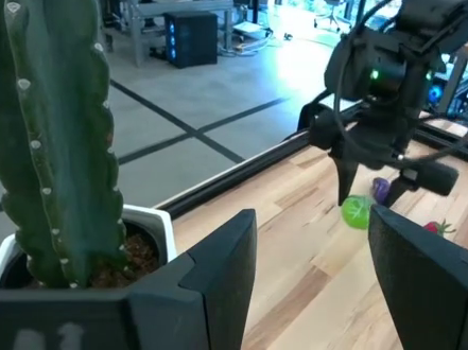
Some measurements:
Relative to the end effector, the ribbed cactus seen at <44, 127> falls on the left.
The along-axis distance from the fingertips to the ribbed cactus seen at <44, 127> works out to 7cm.
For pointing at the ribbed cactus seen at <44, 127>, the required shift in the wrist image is up.
